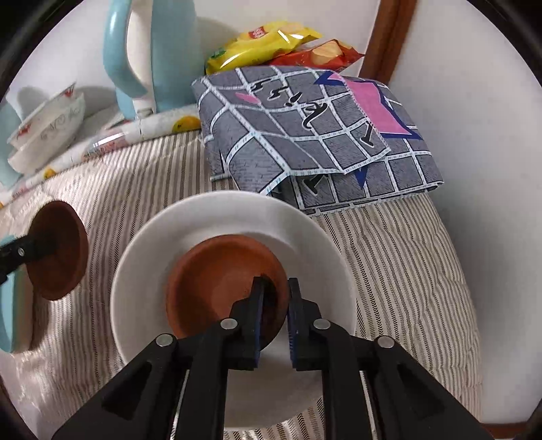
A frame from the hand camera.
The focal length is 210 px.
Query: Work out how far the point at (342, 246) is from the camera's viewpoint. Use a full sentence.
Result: The point at (342, 246) lies at roughly 17.4 cm from the camera.
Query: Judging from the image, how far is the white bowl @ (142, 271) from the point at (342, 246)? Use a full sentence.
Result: Measured point to point, the white bowl @ (142, 271) and the point at (342, 246) are 15.2 cm apart.
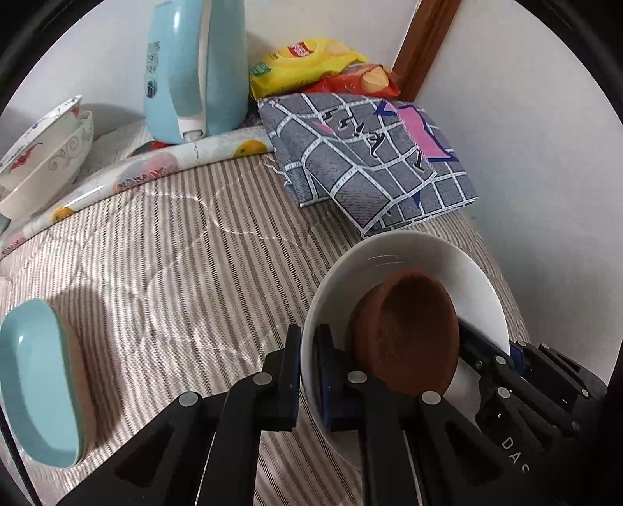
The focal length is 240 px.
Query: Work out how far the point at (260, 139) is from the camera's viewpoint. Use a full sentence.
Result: The point at (260, 139) lies at roughly 23.8 cm from the camera.
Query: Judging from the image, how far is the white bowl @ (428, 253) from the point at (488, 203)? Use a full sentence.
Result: Measured point to point, the white bowl @ (428, 253) and the point at (488, 203) are 38.9 cm apart.
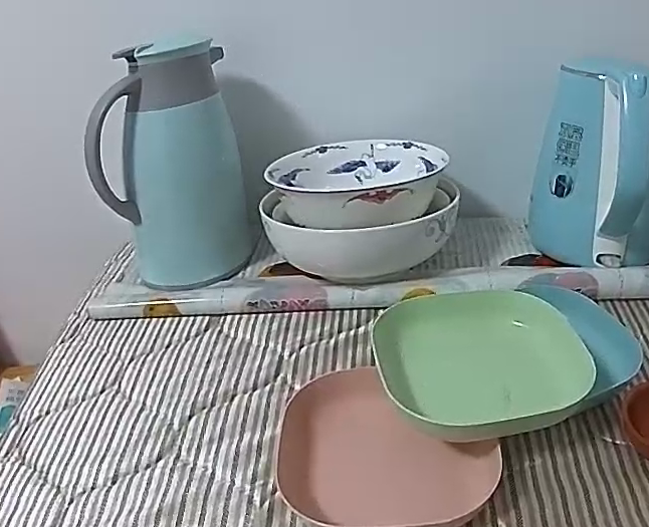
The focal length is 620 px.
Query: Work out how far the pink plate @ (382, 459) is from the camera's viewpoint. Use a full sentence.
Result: The pink plate @ (382, 459) lies at roughly 40.1 cm from the camera.
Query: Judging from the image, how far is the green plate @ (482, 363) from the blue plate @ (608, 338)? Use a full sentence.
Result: Measured point to point, the green plate @ (482, 363) and the blue plate @ (608, 338) are 12.2 cm apart.
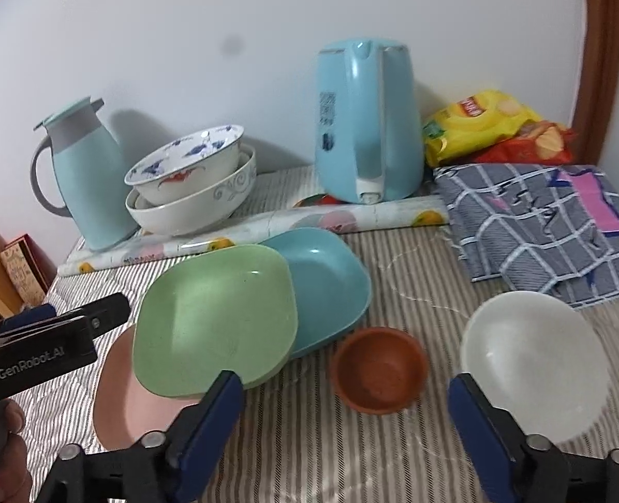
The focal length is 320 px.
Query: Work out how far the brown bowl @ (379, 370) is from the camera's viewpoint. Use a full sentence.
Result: The brown bowl @ (379, 370) lies at roughly 23.5 cm from the camera.
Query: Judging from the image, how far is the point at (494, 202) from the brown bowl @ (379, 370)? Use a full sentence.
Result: Measured point to point, the point at (494, 202) and the brown bowl @ (379, 370) are 21.2 cm apart.
